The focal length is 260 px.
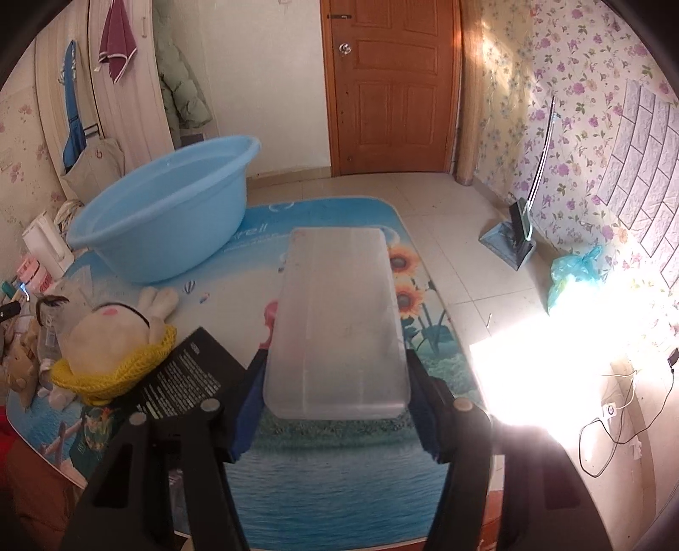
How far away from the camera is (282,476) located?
114 millimetres

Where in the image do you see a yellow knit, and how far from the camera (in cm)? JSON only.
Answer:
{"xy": [124, 381], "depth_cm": 10.8}

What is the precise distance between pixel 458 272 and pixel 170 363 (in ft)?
3.508

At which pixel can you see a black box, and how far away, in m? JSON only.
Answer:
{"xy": [186, 377], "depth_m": 0.133}

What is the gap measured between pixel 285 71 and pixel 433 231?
124.4cm

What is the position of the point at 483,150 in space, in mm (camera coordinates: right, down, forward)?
(957, -882, 1329)

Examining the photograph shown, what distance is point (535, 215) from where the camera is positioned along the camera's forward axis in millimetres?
1038

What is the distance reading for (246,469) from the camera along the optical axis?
115 mm

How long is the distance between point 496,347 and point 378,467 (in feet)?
2.768

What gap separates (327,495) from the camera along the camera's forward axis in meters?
0.106

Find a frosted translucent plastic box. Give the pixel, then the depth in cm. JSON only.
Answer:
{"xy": [339, 305], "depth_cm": 13.1}

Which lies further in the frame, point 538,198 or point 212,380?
point 538,198

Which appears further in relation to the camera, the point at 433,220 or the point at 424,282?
the point at 433,220

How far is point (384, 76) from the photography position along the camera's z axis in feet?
3.873

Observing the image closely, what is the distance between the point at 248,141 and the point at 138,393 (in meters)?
0.279

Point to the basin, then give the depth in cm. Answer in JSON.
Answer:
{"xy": [169, 221], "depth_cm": 17.8}

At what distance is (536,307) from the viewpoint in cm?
84.4

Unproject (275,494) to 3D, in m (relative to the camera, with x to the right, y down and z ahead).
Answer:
(-0.033, 0.114, 0.105)

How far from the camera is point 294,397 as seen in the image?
100mm

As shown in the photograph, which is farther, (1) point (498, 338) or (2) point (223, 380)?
(1) point (498, 338)

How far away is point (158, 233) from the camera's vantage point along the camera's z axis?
0.590 ft
